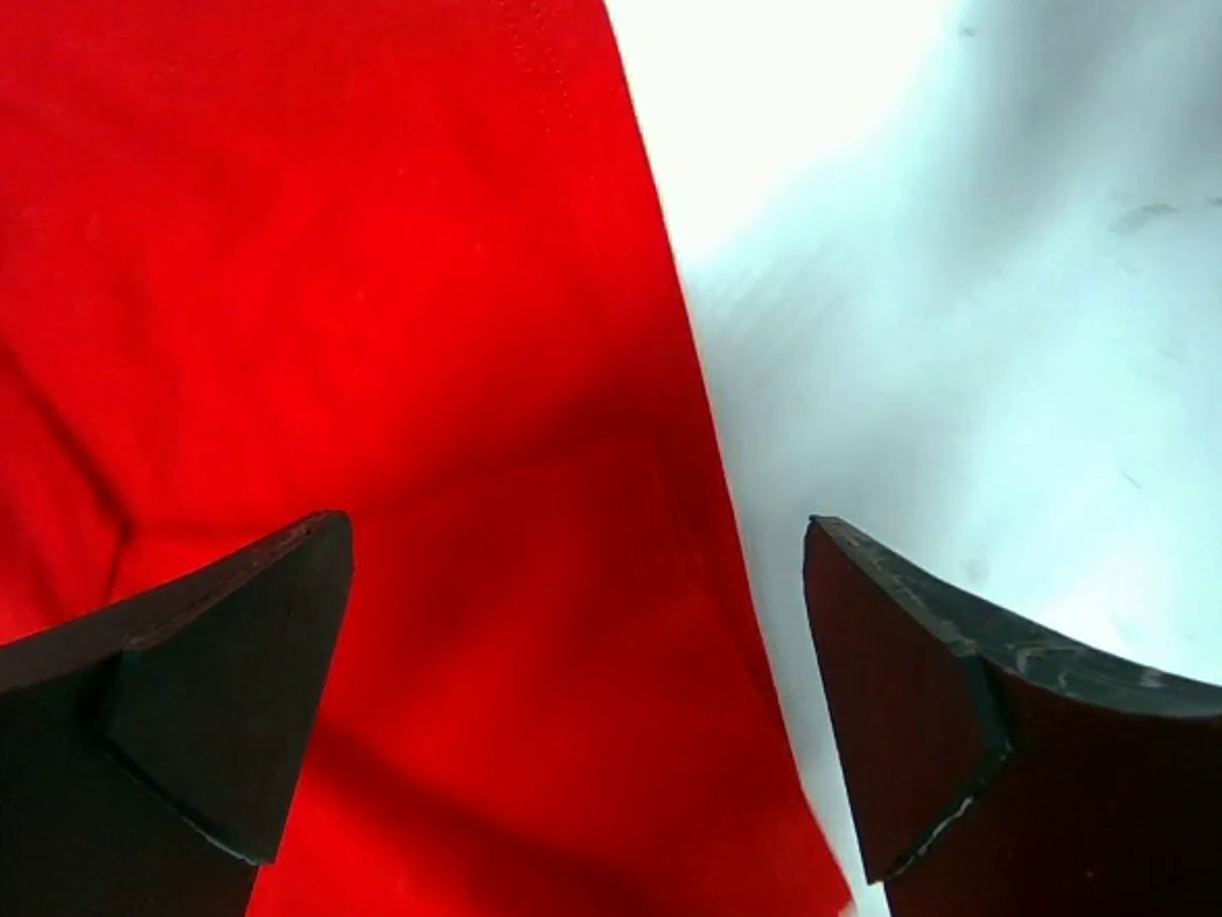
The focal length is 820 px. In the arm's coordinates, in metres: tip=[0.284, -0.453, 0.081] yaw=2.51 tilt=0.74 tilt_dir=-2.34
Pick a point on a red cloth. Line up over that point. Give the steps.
Red cloth: at (312, 235)
Where the gripper would land: (555, 471)
Gap right in the image ≈ -0.056 m
Gap up in the image ≈ 0.058 m
Image right, in the arm's axes = (cos(yaw), sin(yaw)) = (cos(2.51), sin(2.51)) = (-0.807, 0.590)
Image up, in the arm's axes = (-sin(yaw), cos(yaw)) = (-0.590, -0.807)
Move = gap right × image right + gap up × image up = -0.056 × (-0.807, 0.590) + 0.058 × (-0.590, -0.807) = (0.011, -0.080) m
Goal = tip + move = (0.284, -0.453) + (0.011, -0.080) = (0.295, -0.533) m
Length of the move = √(0.011² + (-0.080)²) = 0.081 m
Lined up before moving (within 0.02 m)? 0.081 ≥ 0.02, so no
